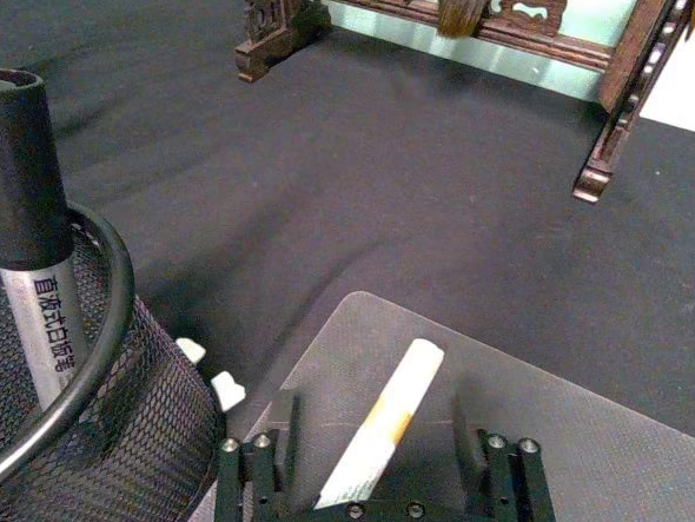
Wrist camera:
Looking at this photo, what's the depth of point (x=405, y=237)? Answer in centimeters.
Depth: 24.5 centimeters.
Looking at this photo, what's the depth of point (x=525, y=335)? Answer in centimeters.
Depth: 20.5 centimeters.
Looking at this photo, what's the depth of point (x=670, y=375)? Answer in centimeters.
Depth: 19.0 centimeters.
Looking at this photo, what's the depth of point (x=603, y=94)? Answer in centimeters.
Depth: 25.1 centimeters.
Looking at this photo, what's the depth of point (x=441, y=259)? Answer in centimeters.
Depth: 23.4 centimeters.
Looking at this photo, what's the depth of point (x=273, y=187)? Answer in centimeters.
Depth: 27.3 centimeters.
